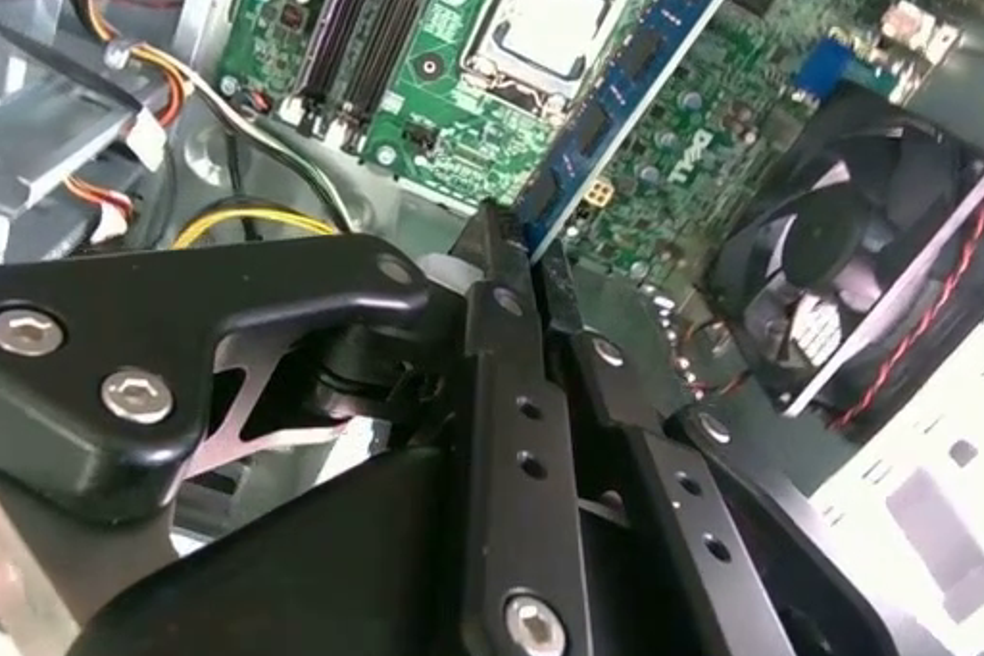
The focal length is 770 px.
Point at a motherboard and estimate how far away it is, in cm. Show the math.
Position in the image: (444, 33)
Edge pixels: (221, 66), (934, 66)
Size in pixels = 934 − 221 = 713 px
True size ≈ 28.1 cm
Depth = focal length × true size / size in pixels = 770 × 28.1 / 713 = 30.3 cm
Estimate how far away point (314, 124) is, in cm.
31.9
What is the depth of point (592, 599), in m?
0.081
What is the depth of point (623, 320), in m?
0.350
